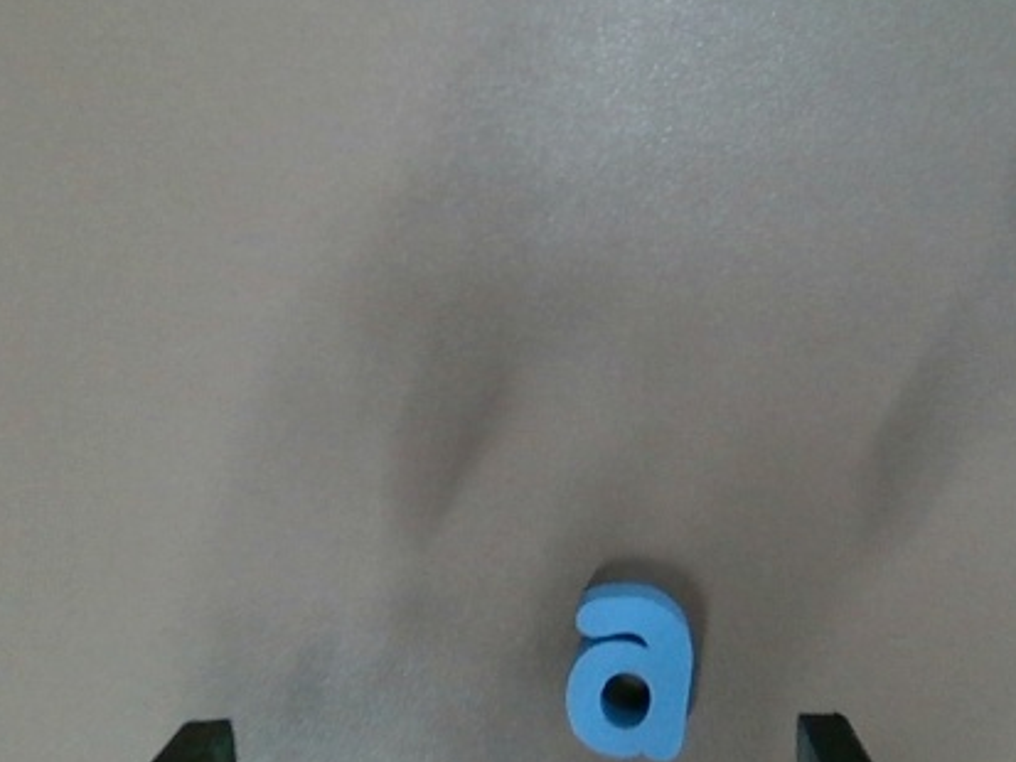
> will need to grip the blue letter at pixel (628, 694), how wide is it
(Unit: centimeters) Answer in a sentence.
A grasp on the blue letter at pixel (628, 694) requires a jaw opening of about 2.2 cm.
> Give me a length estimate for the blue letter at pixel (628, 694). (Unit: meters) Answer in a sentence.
The estimate for the length of the blue letter at pixel (628, 694) is 0.035 m.
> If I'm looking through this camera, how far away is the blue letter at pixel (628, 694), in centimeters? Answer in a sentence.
Relative to the camera, the blue letter at pixel (628, 694) sits at a depth of 19.3 cm.
